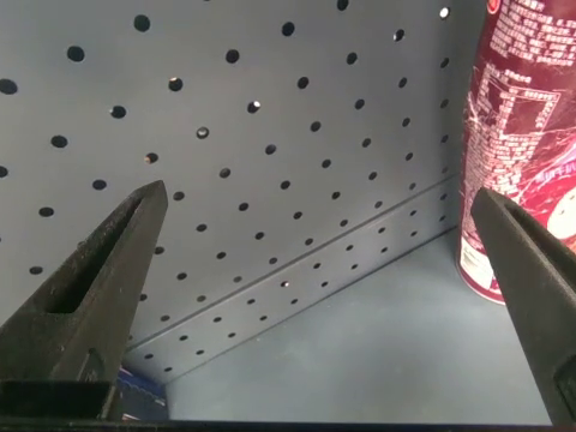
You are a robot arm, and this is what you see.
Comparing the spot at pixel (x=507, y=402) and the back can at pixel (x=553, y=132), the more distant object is the spot at pixel (x=507, y=402).
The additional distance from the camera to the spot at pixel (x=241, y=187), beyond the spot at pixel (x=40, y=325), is 125 mm.
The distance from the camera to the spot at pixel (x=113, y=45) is 135 mm.
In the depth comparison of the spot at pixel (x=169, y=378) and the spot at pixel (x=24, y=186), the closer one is the spot at pixel (x=24, y=186).
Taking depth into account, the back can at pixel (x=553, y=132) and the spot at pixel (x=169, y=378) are 271 mm apart.
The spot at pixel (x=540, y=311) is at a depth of 93 mm.
